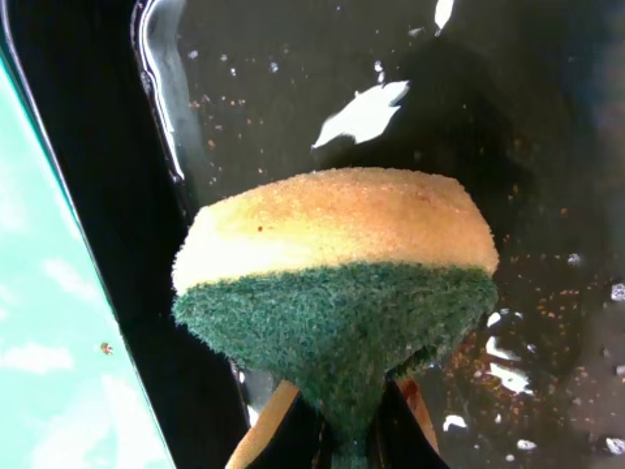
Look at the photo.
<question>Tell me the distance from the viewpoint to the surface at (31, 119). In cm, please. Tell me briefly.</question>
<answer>11.7 centimetres or so.</answer>
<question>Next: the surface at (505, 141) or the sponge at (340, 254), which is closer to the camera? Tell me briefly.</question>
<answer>The sponge at (340, 254) sits closer.</answer>
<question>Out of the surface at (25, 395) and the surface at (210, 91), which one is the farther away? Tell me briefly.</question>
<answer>The surface at (25, 395) is farther.</answer>
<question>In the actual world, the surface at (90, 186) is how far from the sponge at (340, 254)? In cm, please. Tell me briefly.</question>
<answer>It comes to 9.4 centimetres.</answer>
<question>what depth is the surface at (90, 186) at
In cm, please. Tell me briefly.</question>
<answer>Depth: 12.9 centimetres.</answer>
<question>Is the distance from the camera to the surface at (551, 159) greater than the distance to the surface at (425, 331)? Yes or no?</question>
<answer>Yes.</answer>
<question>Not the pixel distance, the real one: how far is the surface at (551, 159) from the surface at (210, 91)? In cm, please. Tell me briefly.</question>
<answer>Around 10.0 centimetres.</answer>
